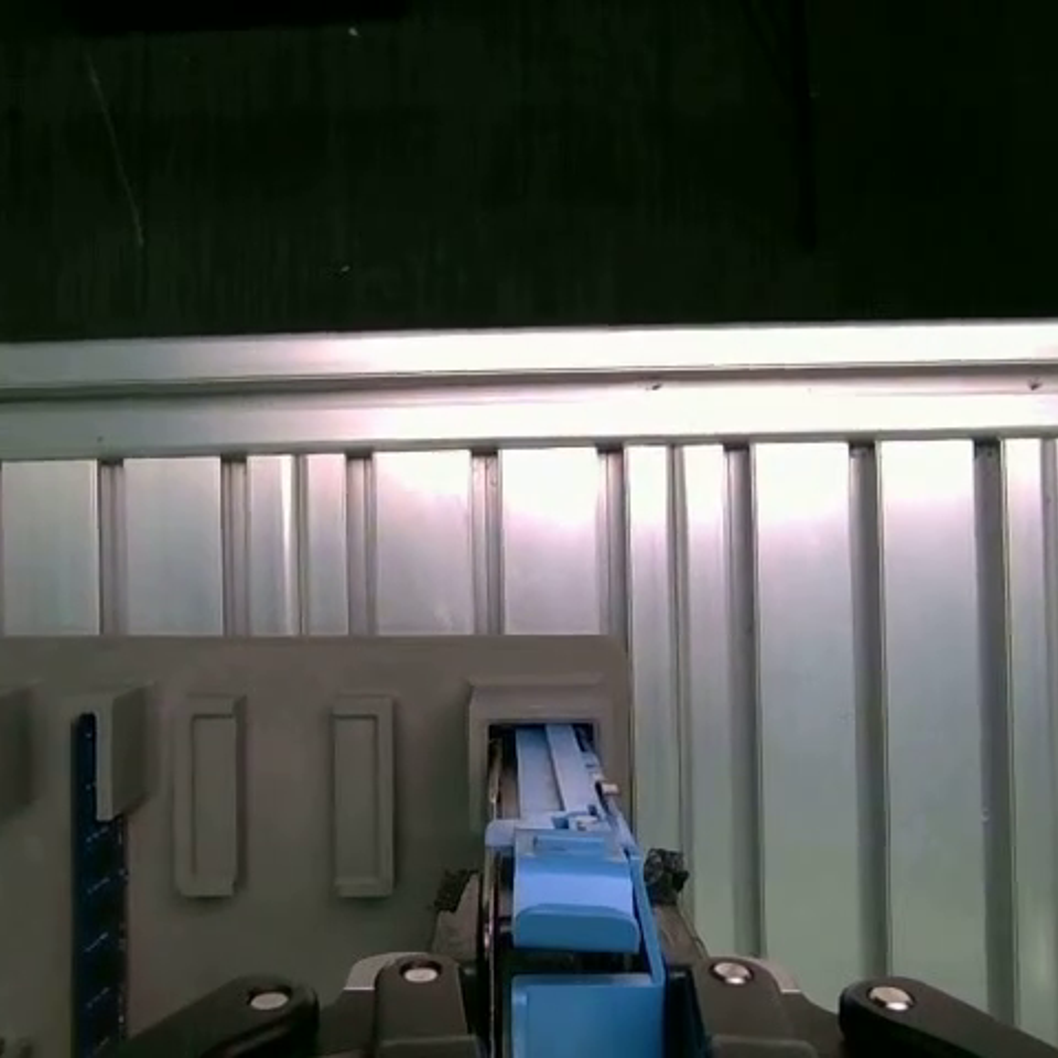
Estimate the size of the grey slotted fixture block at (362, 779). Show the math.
True size ≈ 5.8 cm
Edge pixels: (362, 697), (362, 895)
Apparent size = 895 - 697 = 198 px
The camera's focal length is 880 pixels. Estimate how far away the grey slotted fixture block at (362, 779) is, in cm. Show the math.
Distance = focal length * true size / apparent size = 880 * 5.8 / 198 = 25.8 cm
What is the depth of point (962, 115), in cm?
107.7
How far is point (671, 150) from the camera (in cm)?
107.3
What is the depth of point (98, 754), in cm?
24.6
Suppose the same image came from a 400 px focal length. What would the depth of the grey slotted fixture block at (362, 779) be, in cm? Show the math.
Distance = focal length * true size / apparent size = 400 * 5.8 / 198 = 11.7 cm
